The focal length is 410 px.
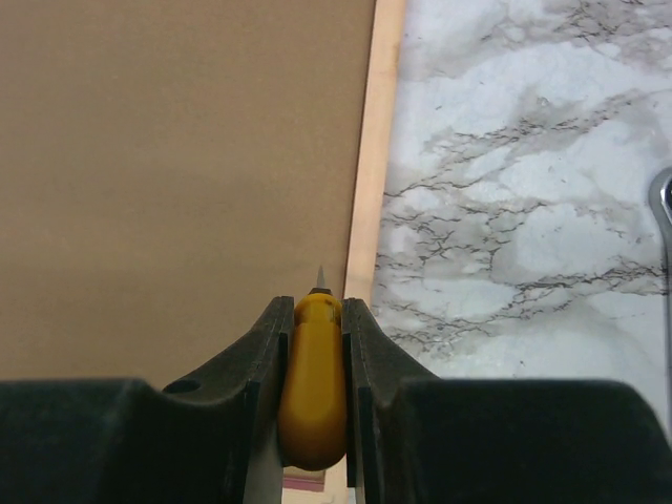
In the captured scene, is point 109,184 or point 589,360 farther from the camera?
point 589,360

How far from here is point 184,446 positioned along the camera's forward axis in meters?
0.03

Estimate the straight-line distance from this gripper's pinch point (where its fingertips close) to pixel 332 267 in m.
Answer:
0.09

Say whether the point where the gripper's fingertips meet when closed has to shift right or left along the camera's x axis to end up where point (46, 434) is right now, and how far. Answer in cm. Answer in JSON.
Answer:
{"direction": "left", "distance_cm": 1.6}

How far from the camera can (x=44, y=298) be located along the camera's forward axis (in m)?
0.24

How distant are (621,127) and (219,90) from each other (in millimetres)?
232

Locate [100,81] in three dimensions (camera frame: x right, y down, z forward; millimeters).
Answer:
(-133, -96, 227)

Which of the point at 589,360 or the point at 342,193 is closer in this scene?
the point at 342,193

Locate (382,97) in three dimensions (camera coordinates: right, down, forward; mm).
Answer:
(23, -84, 220)

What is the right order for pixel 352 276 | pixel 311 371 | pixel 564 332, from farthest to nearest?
pixel 564 332
pixel 352 276
pixel 311 371

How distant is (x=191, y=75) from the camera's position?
0.23 meters

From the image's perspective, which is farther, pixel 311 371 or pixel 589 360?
pixel 589 360

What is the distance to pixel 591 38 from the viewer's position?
0.23 m

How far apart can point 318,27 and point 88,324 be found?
217 millimetres

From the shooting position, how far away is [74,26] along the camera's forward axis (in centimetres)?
22.4

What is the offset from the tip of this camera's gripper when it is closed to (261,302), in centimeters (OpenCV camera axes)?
(-3.9, 0.9, 9.3)

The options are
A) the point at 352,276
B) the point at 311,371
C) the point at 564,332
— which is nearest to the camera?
the point at 311,371

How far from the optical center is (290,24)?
224 millimetres

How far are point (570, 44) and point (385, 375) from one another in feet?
0.80

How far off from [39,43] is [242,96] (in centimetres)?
11.5

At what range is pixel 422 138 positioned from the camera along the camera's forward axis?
24.0 cm

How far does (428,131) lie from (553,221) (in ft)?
0.30

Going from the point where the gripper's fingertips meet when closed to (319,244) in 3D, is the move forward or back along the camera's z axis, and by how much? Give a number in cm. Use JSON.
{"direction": "forward", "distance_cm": 8.9}

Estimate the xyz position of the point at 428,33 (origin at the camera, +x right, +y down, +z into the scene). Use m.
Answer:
(0.051, -0.126, 0.233)

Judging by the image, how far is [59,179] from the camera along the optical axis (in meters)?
0.23

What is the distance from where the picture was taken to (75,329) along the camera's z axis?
24.4 centimetres

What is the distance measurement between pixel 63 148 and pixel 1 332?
117 millimetres
